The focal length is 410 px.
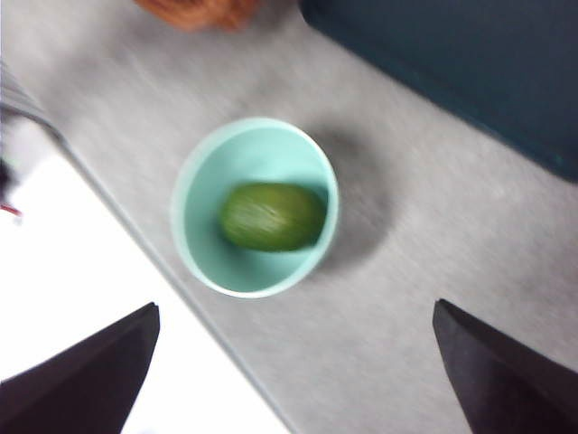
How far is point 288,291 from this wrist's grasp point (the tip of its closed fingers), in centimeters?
18.8

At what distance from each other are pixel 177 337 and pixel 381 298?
0.570 ft

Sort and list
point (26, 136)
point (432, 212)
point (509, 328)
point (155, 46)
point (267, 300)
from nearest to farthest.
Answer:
point (509, 328), point (432, 212), point (267, 300), point (155, 46), point (26, 136)

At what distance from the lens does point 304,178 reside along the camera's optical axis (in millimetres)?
309

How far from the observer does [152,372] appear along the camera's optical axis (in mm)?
343

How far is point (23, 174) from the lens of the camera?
448mm

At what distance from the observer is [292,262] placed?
29.7 cm

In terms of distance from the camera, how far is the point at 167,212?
0.365 m

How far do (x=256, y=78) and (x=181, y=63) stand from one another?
8.6cm

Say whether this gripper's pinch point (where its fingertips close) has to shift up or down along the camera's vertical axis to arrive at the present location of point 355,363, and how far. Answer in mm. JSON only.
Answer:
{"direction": "down", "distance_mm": 72}

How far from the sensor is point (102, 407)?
0.093m

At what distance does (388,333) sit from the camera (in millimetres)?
275

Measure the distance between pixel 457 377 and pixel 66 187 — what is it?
0.423m

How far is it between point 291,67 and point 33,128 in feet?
1.017

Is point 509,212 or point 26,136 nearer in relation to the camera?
point 509,212

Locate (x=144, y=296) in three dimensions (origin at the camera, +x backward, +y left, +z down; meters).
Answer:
(-0.359, 0.134, 0.071)

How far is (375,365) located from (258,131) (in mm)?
179

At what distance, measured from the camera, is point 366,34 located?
31.4cm

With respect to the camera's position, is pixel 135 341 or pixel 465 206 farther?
pixel 465 206

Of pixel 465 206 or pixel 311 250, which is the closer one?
pixel 465 206

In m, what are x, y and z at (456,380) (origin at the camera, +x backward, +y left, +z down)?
(-0.108, -0.042, 0.043)

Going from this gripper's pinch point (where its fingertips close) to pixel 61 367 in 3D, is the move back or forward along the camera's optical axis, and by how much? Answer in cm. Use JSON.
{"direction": "back", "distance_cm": 3.9}

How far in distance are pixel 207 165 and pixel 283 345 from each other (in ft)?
0.474

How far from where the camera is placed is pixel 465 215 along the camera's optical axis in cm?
26.7

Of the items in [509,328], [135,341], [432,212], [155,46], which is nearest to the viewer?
[135,341]

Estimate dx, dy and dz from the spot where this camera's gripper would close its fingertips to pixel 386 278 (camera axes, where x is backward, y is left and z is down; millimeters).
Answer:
(-158, -62, 13)

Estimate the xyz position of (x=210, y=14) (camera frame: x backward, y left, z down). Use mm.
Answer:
(-307, 64, -151)
